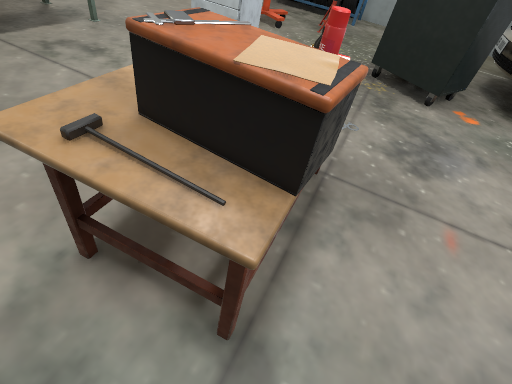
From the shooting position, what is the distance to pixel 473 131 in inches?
83.84

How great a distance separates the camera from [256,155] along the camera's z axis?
21.30 inches

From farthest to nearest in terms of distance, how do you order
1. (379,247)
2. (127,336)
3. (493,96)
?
(493,96) > (379,247) > (127,336)

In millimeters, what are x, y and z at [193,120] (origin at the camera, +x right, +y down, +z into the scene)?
(-122, -140, 579)

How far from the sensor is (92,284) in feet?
2.86

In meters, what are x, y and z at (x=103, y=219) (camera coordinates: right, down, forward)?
(-0.540, 0.097, 1.045)

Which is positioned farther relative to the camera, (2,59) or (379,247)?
(2,59)

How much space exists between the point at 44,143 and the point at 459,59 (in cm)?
247.9

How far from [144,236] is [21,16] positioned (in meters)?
2.47

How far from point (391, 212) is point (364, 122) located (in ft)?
2.73

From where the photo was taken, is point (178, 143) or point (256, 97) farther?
point (178, 143)

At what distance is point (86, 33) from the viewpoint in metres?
2.28

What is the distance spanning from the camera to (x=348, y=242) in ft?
3.79

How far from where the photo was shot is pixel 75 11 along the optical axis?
102.73 inches

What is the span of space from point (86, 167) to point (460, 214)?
5.093 ft

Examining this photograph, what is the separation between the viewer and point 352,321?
920 mm

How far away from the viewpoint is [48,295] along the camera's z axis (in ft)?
2.72

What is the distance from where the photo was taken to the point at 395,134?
1894 mm

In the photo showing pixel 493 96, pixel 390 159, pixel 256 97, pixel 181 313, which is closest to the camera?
pixel 256 97

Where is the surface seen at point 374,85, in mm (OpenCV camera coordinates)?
(998, -897, 2486)

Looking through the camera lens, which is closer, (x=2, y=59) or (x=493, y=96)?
(x=2, y=59)

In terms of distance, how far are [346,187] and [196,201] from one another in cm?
105.7

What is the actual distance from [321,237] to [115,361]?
774 mm
